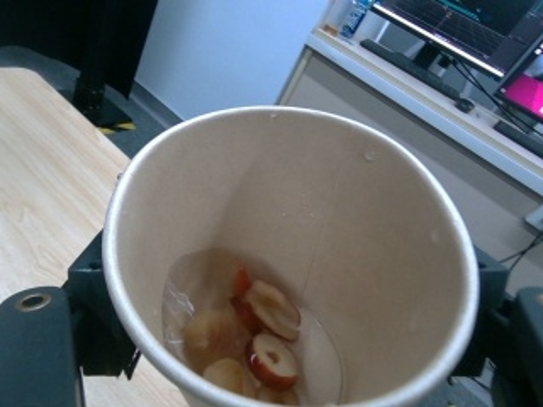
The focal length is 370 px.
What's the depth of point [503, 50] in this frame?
1.45 meters
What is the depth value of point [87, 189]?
0.44 meters
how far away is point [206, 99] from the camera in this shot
1.66 meters
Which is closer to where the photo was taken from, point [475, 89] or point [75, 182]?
point [75, 182]
